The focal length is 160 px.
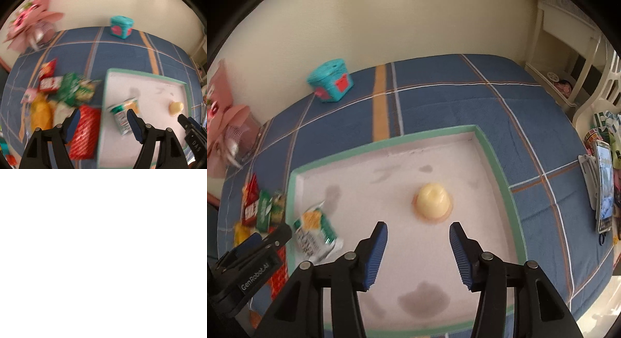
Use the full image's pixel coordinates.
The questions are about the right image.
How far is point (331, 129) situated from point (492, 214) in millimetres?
298

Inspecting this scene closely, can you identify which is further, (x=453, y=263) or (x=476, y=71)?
(x=476, y=71)

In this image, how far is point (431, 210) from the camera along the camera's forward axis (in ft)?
0.52

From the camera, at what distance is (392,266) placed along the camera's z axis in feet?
0.53

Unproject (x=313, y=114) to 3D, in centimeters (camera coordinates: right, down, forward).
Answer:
(-23.9, -15.7, 28.7)

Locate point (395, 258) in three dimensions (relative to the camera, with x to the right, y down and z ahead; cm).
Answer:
(-2.4, 8.5, 16.5)

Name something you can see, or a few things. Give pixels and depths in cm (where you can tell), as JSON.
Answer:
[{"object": "pale yellow jelly cup", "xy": [433, 203], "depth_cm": 15.1}, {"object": "blue plaid tablecloth", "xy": [440, 103], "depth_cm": 24.7}, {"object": "phone", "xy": [604, 187]}]

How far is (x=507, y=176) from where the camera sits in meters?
0.19

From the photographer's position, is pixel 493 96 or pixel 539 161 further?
pixel 493 96

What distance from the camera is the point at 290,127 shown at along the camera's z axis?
0.946 feet

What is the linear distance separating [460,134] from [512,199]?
0.356ft

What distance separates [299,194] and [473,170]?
0.26 m

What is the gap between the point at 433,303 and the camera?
0.461ft

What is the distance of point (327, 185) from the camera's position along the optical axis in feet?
0.69

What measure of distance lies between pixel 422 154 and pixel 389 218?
9.5 centimetres

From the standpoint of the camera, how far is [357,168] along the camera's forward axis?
214 millimetres

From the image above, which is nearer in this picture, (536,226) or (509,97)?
(536,226)

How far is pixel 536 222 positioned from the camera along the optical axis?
160mm
